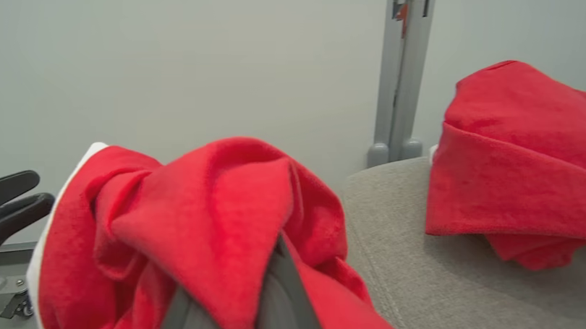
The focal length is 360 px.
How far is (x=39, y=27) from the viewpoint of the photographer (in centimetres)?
51.4

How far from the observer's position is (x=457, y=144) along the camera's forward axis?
297 millimetres

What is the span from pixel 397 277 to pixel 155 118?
1.633 ft

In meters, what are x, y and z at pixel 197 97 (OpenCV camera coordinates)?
(-0.172, -0.122, 0.627)

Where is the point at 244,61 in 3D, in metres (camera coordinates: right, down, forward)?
(-0.085, -0.178, 0.614)

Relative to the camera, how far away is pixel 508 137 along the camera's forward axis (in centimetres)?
27.4

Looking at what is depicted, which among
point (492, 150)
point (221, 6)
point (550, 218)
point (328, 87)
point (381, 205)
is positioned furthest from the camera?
point (328, 87)

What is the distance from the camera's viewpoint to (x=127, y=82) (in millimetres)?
587

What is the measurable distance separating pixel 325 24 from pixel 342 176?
304 mm

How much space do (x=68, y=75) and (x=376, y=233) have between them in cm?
55.5

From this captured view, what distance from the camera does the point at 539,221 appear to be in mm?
237

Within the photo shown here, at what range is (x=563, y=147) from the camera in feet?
0.828

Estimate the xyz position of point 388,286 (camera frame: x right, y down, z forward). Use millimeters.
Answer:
(78, 102, 311)

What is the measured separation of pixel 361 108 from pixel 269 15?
0.244 m

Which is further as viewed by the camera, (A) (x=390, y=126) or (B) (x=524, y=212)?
(A) (x=390, y=126)

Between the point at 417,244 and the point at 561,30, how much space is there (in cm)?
59.3

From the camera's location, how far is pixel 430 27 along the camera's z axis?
65.1cm

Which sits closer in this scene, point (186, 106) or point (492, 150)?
point (492, 150)

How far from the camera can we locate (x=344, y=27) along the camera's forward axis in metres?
0.623

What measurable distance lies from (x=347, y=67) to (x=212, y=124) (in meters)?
0.264

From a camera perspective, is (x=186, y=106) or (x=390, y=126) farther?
(x=390, y=126)

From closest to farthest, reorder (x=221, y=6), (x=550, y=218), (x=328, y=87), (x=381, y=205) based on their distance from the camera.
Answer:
(x=550, y=218)
(x=381, y=205)
(x=221, y=6)
(x=328, y=87)

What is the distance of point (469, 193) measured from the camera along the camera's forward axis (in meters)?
0.283
